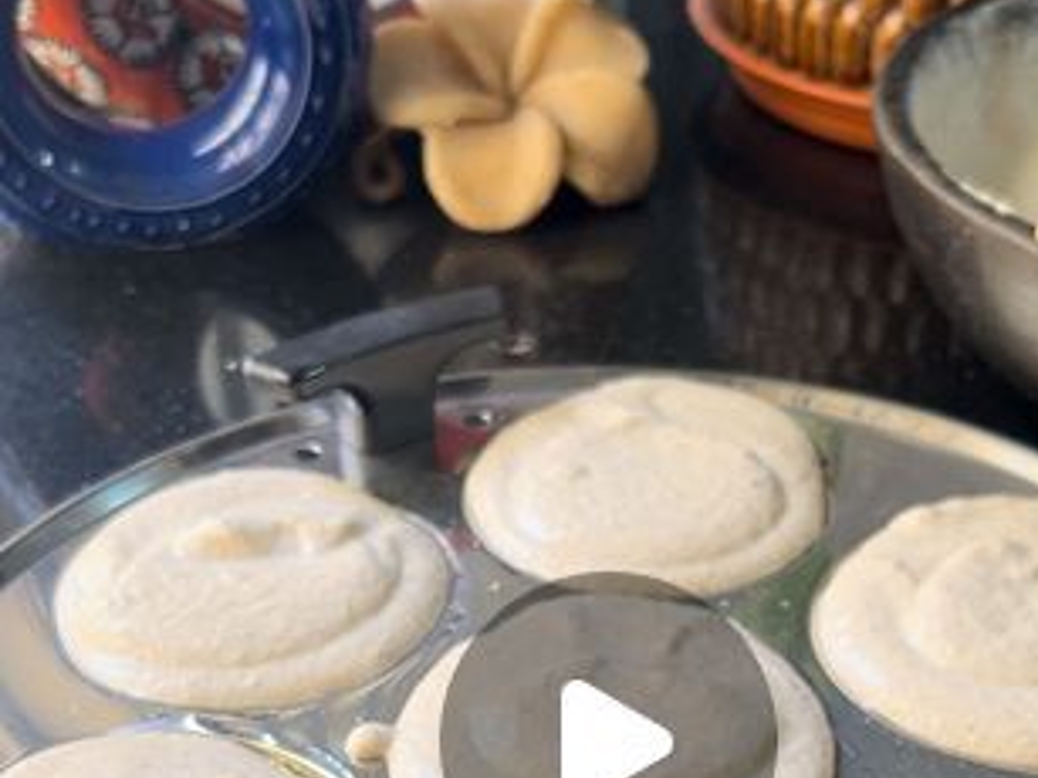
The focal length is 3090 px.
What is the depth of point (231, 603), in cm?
72.5
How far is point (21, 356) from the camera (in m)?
0.850
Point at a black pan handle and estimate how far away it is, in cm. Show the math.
Location: (380, 360)
Endpoints: (245, 380), (502, 329)
Apparent size = √((502 − 245)² + (380 − 329)²) = 262 px
Real size ≈ 6.6 cm
Depth = focal length × real size / apparent size = 3090 × 6.6 / 262 = 77.8 cm
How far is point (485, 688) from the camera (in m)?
0.711
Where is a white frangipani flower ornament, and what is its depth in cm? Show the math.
Location: (515, 96)
Endpoints: (376, 35), (654, 157)
Apparent size = √((654 − 376)² + (157 − 35)²) = 304 px
Real size ≈ 8.6 cm
Depth = focal length × real size / apparent size = 3090 × 8.6 / 304 = 87.4 cm
